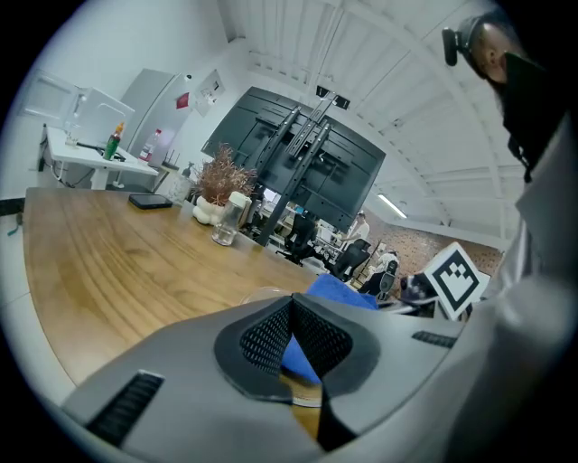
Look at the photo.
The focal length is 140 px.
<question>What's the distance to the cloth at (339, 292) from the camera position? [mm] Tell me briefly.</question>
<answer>Roughly 179 millimetres from the viewpoint.</answer>
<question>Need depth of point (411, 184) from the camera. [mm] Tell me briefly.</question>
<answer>Roughly 2477 millimetres.</answer>
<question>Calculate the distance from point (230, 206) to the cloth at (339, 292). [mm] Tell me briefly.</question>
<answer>Best guess: 352 millimetres.</answer>
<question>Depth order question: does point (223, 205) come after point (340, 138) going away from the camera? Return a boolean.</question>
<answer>false</answer>
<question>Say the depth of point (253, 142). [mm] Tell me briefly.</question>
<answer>Estimated at 805 millimetres.</answer>
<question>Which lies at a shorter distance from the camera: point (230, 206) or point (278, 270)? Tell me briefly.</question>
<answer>Point (230, 206) is closest.</answer>
